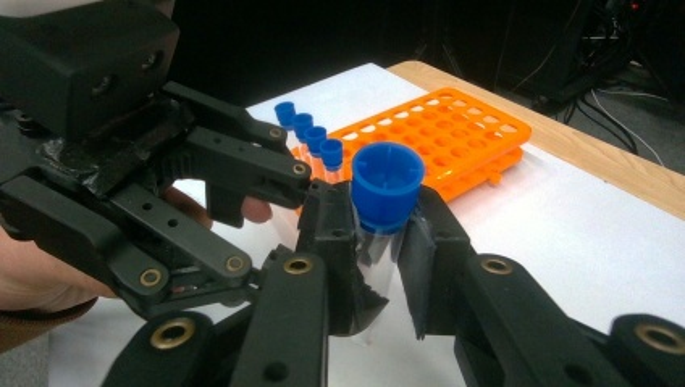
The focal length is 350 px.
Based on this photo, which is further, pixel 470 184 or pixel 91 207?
pixel 470 184

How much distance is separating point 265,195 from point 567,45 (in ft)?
5.14

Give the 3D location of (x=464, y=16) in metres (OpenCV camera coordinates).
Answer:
(0.490, -0.706, 1.397)

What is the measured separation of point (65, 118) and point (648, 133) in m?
1.87

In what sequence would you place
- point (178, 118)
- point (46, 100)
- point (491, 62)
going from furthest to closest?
point (491, 62) > point (178, 118) > point (46, 100)

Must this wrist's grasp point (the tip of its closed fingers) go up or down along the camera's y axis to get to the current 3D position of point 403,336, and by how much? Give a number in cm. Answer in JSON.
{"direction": "down", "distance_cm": 9.8}

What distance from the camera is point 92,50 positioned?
10.6 cm

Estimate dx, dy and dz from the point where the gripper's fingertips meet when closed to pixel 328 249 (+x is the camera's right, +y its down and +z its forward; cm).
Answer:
(-1.2, 0.5, -4.0)

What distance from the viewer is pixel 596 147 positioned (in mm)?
423

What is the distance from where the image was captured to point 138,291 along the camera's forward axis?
0.10m

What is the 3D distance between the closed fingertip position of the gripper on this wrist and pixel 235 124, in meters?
0.08

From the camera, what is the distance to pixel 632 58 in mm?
1668

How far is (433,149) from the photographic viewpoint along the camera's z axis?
338mm

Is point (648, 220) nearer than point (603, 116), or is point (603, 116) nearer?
point (648, 220)

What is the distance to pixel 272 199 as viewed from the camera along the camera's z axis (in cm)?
15.6

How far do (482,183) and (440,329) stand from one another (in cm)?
31.4

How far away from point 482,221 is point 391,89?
0.28 m

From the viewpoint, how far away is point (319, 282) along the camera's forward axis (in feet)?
0.20

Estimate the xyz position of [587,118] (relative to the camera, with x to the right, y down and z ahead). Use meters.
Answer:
(1.073, -0.326, 1.524)

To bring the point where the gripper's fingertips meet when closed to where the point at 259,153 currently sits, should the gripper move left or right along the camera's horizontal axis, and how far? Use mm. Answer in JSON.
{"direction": "left", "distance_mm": 42}

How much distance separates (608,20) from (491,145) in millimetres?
1663

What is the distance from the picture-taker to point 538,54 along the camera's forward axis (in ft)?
4.40

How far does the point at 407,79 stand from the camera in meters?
0.59

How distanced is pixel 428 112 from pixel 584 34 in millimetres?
1392

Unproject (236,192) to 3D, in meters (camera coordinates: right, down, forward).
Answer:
(-0.047, 0.000, 0.157)

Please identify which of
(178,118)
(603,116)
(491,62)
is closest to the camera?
(178,118)

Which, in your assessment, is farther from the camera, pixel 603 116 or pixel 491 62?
pixel 603 116
